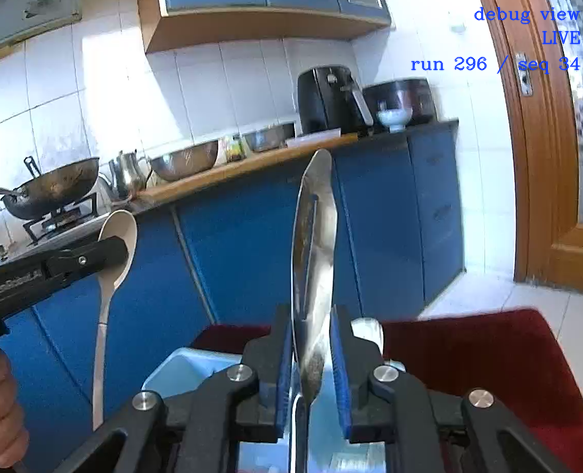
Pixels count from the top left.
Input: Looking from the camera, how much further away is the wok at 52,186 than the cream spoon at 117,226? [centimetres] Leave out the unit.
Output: 38.3
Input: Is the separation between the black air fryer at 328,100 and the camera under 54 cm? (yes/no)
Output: no
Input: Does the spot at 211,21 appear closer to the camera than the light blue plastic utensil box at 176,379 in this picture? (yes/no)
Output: no
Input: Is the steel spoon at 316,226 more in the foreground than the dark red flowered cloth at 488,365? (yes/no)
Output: yes
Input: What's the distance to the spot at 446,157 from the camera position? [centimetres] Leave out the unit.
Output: 124.8
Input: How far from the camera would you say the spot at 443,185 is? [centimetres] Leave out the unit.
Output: 125.5
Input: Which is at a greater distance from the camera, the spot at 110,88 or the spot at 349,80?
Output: spot at 349,80
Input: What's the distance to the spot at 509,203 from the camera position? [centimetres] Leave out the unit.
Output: 117.7
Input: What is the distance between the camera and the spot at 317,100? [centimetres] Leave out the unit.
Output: 110.3
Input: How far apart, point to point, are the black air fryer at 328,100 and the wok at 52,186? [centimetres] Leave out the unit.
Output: 94.8
